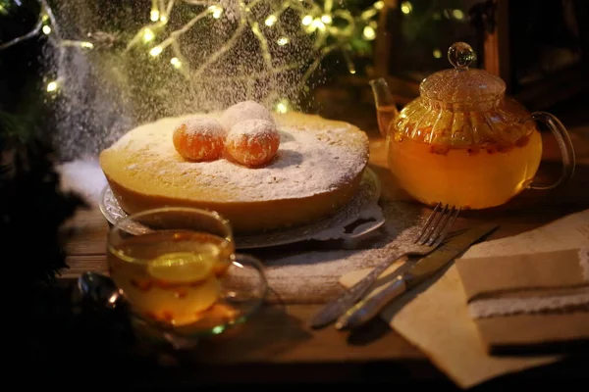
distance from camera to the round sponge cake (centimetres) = 85.9
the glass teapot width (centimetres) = 17.3
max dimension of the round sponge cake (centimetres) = 22.0
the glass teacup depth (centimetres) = 71.7
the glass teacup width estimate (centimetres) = 11.8
